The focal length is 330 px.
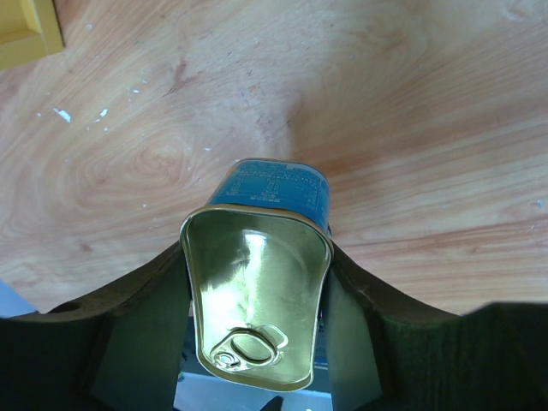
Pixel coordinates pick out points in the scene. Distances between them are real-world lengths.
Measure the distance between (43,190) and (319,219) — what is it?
0.317 meters

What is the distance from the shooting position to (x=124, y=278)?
98mm

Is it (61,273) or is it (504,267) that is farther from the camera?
(61,273)

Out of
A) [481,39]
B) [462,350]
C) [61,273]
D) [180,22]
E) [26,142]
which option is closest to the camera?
[462,350]

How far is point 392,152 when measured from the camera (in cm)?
16.2

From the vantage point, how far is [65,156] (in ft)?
0.886

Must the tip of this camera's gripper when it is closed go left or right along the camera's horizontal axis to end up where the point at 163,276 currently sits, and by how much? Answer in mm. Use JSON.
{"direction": "left", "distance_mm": 26}

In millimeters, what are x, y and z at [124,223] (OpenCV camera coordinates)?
(-132, 19, 298)

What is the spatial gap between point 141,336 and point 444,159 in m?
0.144

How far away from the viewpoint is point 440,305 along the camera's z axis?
21.1 cm

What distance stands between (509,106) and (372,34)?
0.062 m

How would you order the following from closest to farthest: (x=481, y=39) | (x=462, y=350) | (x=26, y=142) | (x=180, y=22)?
(x=462, y=350) < (x=481, y=39) < (x=180, y=22) < (x=26, y=142)

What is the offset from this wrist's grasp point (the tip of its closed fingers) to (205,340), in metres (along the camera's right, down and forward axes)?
(-0.024, 0.043, 0.003)

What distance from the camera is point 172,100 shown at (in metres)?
0.194

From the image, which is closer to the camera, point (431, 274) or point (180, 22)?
point (180, 22)

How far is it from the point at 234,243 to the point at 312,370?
75 millimetres

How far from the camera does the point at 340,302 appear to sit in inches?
3.80

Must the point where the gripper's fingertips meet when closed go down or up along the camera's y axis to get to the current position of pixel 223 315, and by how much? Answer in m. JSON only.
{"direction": "down", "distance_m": 0.028}

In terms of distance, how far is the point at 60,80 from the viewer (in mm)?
220

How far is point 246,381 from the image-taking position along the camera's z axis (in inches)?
6.24

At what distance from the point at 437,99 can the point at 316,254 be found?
8.7 centimetres

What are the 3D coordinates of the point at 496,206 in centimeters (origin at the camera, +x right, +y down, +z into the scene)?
(10.8, 0.2, 15.8)

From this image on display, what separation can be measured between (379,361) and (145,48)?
186 mm

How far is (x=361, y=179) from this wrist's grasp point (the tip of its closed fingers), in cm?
6.9

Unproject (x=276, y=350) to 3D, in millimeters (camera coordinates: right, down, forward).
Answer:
(2, 65, 147)

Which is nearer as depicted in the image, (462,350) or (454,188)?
(462,350)

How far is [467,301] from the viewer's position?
201 millimetres
